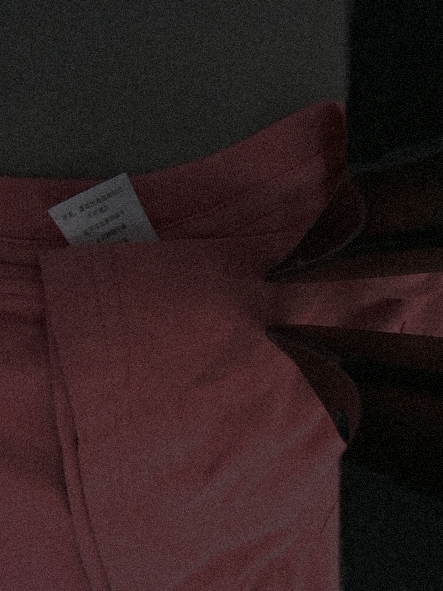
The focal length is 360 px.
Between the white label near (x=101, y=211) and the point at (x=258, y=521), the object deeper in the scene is the point at (x=258, y=521).
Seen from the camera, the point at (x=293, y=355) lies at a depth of 11.0 cm.
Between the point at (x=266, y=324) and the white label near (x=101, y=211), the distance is 7.8 cm.
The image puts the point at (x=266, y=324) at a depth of 15.2 cm.
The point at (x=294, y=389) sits 16.8 cm from the camera.
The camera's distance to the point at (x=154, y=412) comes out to 14.4 cm.
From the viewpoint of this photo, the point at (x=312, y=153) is 14.1 cm away.
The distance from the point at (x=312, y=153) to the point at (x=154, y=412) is 12.0 cm.
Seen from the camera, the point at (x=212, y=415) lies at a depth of 15.6 cm.
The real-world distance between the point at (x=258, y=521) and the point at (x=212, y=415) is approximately 7.9 cm.
